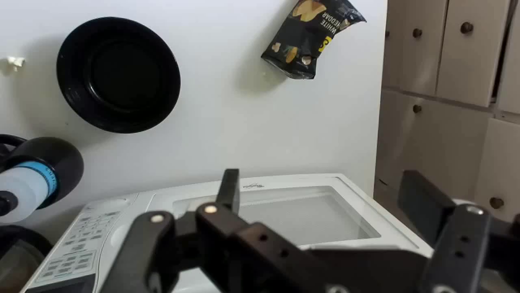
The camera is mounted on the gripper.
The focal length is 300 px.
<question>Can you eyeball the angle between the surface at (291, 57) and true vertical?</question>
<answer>63°</answer>
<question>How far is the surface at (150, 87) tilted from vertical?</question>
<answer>87°</answer>
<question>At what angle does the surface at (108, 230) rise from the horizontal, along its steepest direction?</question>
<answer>88°</answer>
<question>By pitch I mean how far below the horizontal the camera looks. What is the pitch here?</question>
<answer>68°</answer>
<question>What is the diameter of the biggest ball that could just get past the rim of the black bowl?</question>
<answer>16.7 centimeters</answer>
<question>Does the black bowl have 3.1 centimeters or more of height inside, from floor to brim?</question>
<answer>yes</answer>
